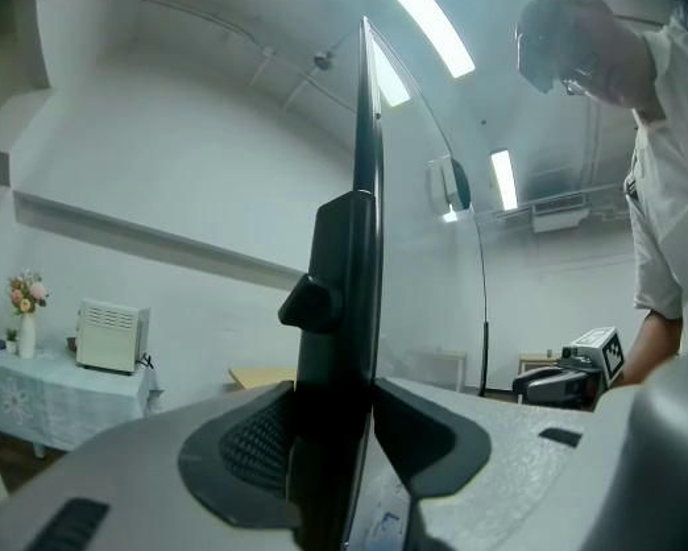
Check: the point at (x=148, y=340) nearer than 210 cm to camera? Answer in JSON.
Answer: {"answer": true}
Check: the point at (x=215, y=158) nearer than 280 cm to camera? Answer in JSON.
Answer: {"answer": true}
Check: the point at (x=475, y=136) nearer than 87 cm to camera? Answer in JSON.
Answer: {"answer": false}
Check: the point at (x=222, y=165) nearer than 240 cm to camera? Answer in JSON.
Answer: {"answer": true}
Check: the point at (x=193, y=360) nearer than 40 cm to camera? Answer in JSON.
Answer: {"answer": false}
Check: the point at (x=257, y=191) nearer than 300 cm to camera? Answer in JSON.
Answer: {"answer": true}
